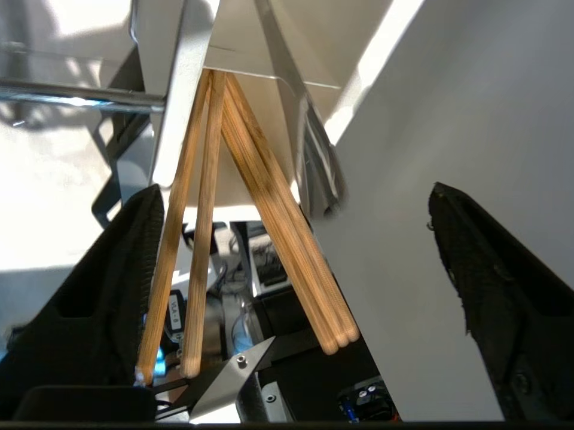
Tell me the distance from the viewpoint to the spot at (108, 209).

65.6 cm

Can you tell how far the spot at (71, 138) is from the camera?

76.2 cm

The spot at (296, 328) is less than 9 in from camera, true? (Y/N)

N

